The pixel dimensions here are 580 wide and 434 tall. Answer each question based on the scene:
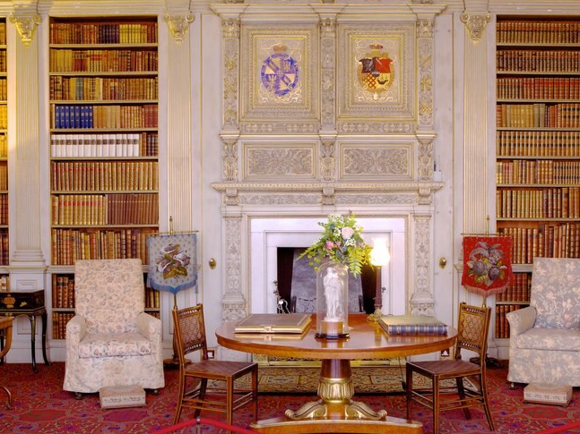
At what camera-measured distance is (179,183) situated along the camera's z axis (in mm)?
6848

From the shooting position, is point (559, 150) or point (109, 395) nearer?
point (109, 395)

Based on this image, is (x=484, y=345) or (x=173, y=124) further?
(x=173, y=124)

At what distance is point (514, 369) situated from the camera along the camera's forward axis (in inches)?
216

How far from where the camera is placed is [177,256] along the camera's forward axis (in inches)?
255

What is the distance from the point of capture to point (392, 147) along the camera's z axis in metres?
6.72

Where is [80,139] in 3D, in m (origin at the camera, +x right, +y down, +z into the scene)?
(-2.13, -0.79, 6.99)

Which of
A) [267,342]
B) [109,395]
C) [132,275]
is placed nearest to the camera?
[267,342]

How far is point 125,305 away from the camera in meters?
6.02

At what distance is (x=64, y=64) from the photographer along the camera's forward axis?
700cm

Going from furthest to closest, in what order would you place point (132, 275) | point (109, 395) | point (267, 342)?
point (132, 275) → point (109, 395) → point (267, 342)

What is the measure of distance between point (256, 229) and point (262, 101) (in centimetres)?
129

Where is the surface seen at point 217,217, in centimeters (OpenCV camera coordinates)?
(-73, 1, 687)

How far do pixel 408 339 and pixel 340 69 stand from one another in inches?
137

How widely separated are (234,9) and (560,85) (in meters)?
3.39

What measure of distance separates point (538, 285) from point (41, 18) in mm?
5511

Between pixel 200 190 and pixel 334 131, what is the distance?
4.87 feet

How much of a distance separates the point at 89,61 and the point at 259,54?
5.71 ft

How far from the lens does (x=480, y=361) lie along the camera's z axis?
4.49 m

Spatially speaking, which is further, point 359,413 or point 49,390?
point 49,390

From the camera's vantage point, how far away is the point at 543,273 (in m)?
6.02

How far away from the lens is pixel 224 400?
523 centimetres

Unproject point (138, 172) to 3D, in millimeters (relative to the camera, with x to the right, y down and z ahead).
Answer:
(-1539, -456, 6947)
